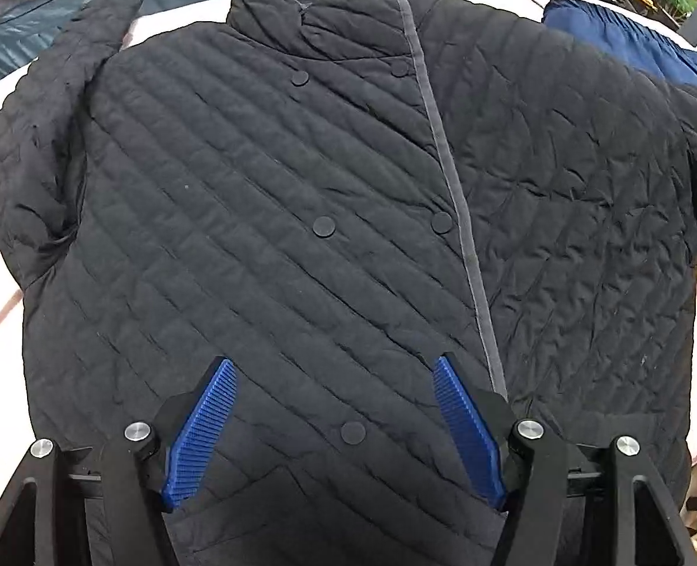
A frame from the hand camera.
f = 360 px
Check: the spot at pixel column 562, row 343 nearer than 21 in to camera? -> yes
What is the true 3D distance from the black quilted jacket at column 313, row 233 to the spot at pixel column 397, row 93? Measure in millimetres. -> 134 mm
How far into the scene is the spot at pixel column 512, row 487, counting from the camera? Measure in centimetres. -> 6 cm
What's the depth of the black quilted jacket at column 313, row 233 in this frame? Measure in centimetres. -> 22 cm
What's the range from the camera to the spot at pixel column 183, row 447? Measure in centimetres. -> 7 cm
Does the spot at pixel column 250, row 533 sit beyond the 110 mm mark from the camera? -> yes
